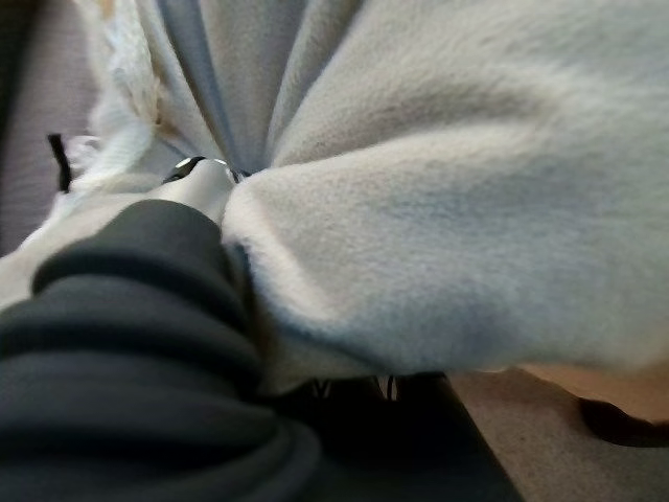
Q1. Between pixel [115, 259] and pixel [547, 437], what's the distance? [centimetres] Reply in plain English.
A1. Approximately 50.2cm.

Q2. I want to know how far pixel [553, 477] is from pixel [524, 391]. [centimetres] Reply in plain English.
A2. Somewhere around 8.6cm.

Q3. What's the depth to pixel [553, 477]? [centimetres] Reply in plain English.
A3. The camera is 36.6cm from pixel [553, 477].

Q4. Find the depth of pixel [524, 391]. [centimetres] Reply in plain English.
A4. 40.2cm or so.

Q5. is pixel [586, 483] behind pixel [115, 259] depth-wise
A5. yes

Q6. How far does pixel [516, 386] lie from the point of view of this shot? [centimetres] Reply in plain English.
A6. Looks like 40.7cm.

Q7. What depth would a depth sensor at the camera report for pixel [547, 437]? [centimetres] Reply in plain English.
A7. It's about 38.0cm away.

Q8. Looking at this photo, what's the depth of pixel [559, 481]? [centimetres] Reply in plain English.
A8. Roughly 36.2cm.

